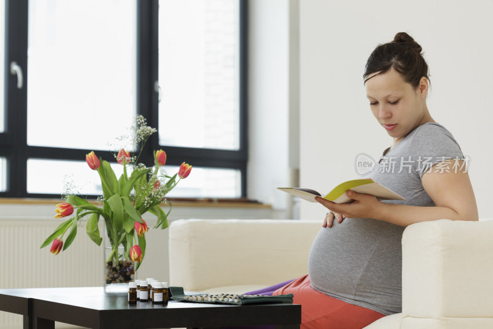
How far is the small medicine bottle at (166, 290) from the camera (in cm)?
277.8
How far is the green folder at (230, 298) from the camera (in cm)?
274.7
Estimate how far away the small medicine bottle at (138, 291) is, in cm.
281.2
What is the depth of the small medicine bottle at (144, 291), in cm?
280.1
